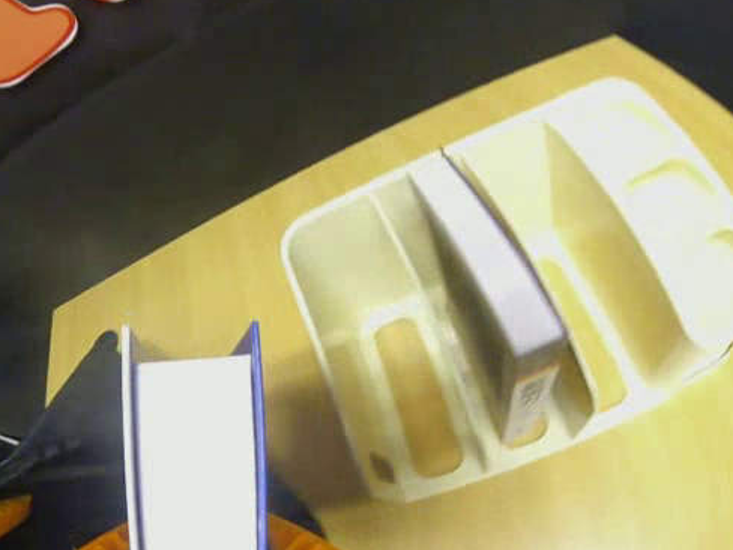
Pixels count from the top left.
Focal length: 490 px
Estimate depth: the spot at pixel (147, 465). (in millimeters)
97 mm

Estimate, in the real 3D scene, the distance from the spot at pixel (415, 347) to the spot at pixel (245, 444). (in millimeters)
381 mm

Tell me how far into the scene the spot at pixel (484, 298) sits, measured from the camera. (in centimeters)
26.5 cm

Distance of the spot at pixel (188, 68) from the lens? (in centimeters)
43.6 cm

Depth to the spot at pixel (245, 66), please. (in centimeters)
46.7 cm

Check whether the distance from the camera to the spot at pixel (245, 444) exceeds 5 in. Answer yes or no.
no

